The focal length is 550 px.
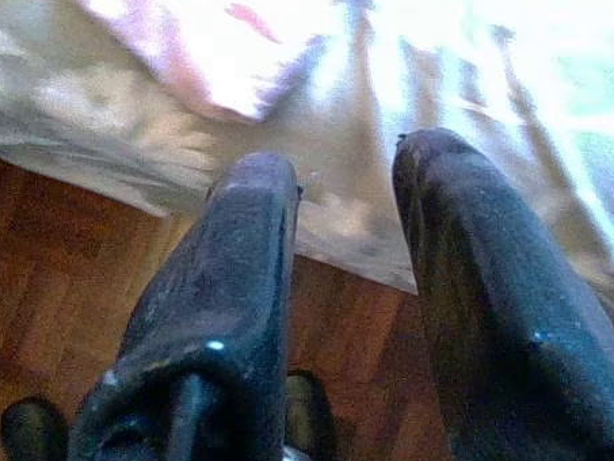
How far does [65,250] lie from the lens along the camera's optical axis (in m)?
0.723

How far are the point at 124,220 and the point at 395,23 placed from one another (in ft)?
1.806

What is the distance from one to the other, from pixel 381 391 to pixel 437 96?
1.668 feet

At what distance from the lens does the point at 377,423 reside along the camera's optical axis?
0.685 metres

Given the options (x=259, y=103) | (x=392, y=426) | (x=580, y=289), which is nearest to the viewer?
(x=580, y=289)

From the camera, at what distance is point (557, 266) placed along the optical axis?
0.061 metres

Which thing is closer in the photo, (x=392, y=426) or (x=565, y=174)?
(x=565, y=174)

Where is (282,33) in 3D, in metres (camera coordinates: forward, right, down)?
(0.239, -0.011, -0.089)

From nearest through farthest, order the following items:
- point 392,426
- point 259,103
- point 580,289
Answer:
point 580,289 → point 259,103 → point 392,426

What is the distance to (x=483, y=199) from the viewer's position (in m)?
0.068

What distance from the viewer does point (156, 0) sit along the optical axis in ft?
0.801

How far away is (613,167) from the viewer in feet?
0.817

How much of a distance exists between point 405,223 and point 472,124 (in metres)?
0.176

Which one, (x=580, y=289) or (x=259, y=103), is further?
(x=259, y=103)

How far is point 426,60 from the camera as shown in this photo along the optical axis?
25.1 centimetres

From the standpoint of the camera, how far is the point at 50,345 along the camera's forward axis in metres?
0.723

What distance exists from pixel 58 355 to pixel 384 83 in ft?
2.071

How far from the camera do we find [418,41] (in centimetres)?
25.0

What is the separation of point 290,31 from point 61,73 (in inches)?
4.89

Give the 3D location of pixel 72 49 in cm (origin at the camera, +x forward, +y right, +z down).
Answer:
(26.9, -11.6, -9.0)

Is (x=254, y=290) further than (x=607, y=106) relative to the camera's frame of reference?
No

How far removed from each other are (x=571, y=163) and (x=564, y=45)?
0.057 meters

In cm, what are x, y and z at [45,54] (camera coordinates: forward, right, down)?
(27.5, -13.2, -8.9)
